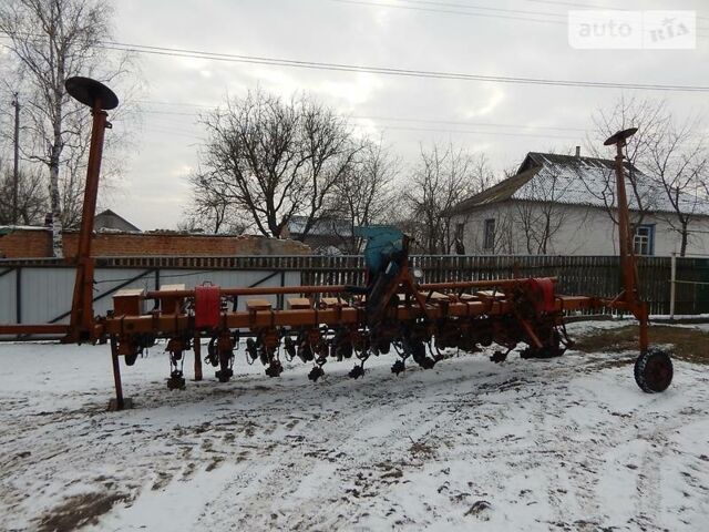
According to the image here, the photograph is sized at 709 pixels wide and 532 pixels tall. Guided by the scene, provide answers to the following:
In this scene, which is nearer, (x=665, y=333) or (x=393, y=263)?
(x=393, y=263)

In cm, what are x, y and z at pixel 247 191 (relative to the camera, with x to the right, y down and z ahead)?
(-516, -361, 2292)

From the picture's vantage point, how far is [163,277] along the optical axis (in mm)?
8594

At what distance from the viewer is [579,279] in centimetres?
1130

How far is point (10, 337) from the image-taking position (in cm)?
795

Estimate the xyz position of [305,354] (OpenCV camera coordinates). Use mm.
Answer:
(-490, 875, 4715)

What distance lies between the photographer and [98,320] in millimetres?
4082

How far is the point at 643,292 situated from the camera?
11.9 meters

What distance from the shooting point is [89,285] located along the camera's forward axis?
3.88m

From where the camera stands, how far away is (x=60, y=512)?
269 centimetres

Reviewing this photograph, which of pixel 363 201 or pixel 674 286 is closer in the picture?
pixel 674 286

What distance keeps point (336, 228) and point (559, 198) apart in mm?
10122

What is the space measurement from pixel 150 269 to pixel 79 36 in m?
9.28

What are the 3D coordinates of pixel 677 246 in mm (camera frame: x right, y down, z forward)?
(14676, -881, 21578)

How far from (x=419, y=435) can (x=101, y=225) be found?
53706 millimetres

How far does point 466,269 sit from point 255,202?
1505 cm

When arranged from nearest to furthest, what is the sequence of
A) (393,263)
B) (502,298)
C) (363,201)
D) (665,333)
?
(393,263), (502,298), (665,333), (363,201)

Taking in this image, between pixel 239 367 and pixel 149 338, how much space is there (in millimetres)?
2128

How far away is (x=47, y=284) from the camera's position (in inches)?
325

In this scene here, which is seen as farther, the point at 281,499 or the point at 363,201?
the point at 363,201

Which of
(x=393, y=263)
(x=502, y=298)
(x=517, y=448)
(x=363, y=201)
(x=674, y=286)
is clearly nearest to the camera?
(x=517, y=448)

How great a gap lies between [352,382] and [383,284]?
1385 mm

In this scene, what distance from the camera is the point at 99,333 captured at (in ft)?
13.0
